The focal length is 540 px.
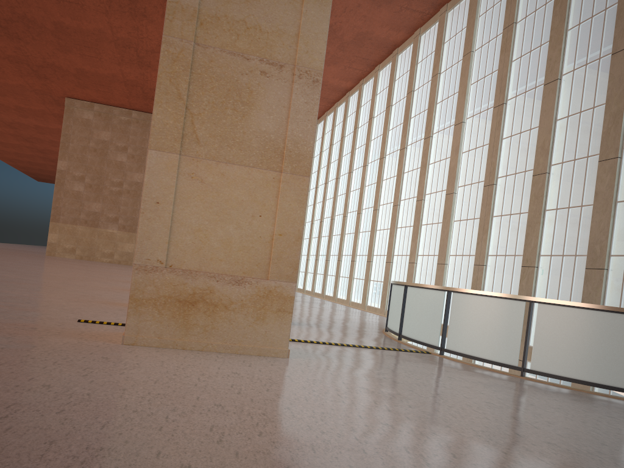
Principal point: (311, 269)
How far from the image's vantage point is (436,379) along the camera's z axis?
398 inches

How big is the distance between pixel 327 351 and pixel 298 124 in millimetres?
4937

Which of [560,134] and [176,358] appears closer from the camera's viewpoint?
[176,358]

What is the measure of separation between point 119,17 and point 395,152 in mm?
20995

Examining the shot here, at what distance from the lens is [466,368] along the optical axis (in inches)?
472

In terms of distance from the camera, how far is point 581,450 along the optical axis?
6363 millimetres

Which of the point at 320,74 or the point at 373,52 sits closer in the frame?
the point at 320,74

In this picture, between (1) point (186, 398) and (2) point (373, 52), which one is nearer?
(1) point (186, 398)

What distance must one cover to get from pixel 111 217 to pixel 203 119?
54358mm

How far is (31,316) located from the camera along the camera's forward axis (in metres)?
11.6

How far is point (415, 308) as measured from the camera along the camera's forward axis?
49.9 feet

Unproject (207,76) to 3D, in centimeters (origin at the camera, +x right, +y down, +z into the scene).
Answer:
(-192, -355, 991)

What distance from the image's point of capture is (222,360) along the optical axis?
9291 mm

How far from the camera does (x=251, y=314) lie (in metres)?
10.2

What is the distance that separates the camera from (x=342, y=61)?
129 feet

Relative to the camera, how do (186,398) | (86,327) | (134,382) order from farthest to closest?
(86,327) → (134,382) → (186,398)

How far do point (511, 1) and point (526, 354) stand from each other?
1842cm

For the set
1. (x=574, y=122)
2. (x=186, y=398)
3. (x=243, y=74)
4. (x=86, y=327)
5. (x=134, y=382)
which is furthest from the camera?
(x=574, y=122)

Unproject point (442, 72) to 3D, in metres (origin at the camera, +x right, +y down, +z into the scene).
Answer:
(7.12, -10.70, 29.37)

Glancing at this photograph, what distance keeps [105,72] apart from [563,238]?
144ft

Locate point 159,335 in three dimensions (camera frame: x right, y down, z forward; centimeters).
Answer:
(-277, 120, 978)

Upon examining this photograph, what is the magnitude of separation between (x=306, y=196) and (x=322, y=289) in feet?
117

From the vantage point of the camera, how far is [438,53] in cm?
2989
